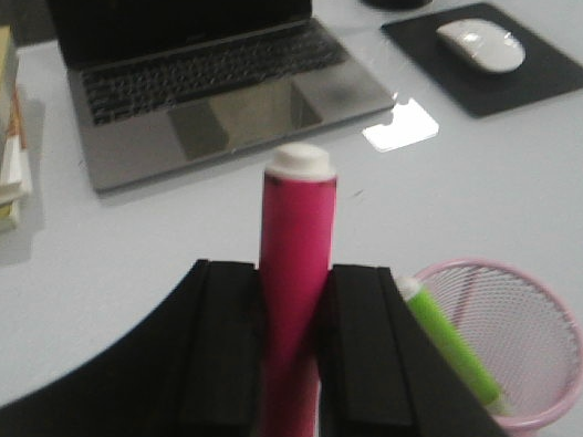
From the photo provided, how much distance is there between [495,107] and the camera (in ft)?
1.81

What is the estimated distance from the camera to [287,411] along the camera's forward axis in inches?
4.60

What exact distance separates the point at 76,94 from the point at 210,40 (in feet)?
0.56

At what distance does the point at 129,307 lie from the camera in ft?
1.30

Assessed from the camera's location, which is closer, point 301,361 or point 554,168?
point 301,361

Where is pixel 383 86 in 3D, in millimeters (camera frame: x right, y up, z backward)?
(98, 140, -571)

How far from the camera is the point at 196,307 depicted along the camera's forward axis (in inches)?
3.88

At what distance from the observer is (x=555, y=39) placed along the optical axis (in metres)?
0.65

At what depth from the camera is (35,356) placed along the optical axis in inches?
14.65

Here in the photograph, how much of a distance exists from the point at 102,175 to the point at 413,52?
1.253ft

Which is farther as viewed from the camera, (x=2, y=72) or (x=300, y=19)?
(x=300, y=19)

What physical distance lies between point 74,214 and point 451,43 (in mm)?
443

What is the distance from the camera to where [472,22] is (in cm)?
63.1

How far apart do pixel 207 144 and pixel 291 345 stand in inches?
16.33

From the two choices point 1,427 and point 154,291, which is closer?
point 1,427

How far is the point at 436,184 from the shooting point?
480mm

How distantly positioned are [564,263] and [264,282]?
1.233 ft

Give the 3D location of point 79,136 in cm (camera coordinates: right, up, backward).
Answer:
(-21.0, 8.1, -53.5)

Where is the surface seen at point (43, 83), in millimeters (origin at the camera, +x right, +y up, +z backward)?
(-276, 150, -600)

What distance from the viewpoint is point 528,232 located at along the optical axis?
17.32 inches

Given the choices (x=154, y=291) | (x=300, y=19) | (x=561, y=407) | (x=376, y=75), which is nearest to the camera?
(x=561, y=407)

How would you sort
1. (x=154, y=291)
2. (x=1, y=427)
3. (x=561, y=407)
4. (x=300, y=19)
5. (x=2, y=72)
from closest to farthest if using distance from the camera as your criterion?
1. (x=1, y=427)
2. (x=561, y=407)
3. (x=154, y=291)
4. (x=2, y=72)
5. (x=300, y=19)

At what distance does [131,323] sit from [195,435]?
33.2cm
